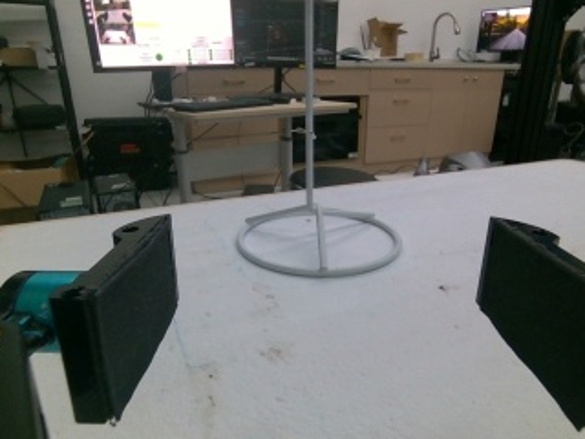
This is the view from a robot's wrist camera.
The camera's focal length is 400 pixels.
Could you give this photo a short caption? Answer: Gripper facing a metal stand in a workshop
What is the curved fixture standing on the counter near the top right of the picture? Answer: It is a tall, curved sink faucet.
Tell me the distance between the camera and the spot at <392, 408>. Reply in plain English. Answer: It's 0.6ft away.
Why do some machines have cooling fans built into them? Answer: Fans move air over hot parts to carry heat away and keep the machine from overheating.
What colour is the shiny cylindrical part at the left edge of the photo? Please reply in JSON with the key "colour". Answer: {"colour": "teal"}
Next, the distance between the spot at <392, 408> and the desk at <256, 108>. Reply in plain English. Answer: About 5.0ft apart.
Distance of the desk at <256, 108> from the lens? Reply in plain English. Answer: Around 5.2ft.
